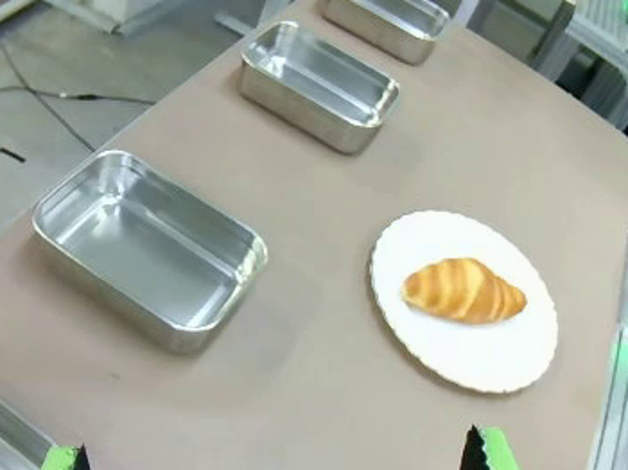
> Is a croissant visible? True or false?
True.
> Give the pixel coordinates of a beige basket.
No beige basket visible.
